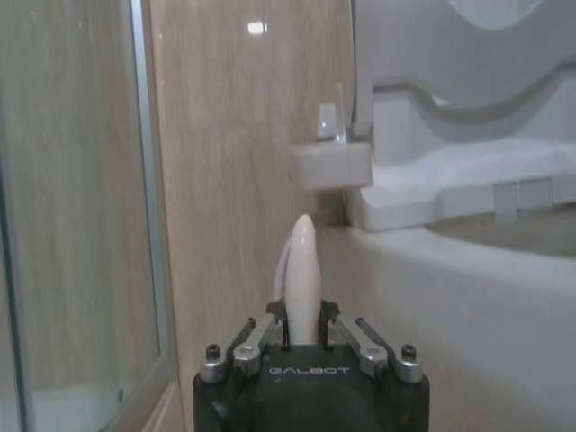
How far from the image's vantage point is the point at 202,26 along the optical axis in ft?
2.253

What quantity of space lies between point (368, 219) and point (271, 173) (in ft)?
1.134

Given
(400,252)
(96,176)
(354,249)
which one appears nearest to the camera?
(400,252)

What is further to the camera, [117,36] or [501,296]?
[117,36]

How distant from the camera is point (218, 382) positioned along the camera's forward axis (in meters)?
0.120

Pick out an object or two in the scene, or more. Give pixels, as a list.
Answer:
- toilet brush (303, 260)

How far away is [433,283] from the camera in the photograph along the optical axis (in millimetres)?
239

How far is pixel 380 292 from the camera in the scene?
12.17 inches

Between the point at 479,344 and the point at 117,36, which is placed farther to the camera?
the point at 117,36

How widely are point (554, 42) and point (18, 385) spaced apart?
0.818 metres

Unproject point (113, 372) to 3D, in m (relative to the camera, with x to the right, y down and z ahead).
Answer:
(-0.357, 0.231, 0.590)

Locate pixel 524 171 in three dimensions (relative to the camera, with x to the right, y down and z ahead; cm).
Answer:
(32.3, -5.1, 39.6)

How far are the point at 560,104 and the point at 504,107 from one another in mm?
74

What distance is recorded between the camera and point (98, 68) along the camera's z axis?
1.967 feet

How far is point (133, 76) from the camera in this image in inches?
25.90

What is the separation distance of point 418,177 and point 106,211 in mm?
591

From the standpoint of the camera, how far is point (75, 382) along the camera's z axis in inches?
20.95

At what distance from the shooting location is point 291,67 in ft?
2.269
